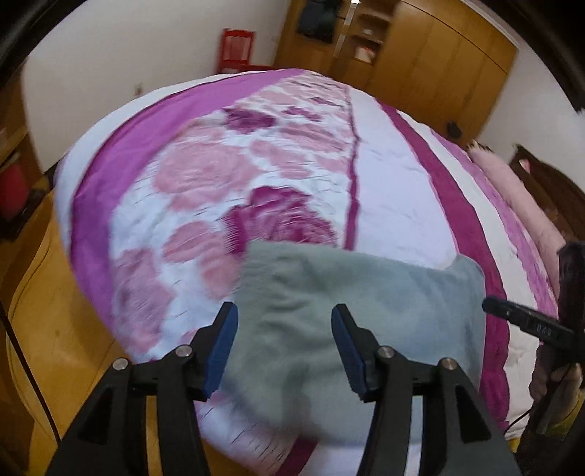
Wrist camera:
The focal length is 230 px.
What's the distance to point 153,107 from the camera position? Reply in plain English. I'd say 11.6 in.
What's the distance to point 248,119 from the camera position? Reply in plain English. The depth is 13.8 in.
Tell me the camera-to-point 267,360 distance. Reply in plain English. About 5.7 in from the camera.
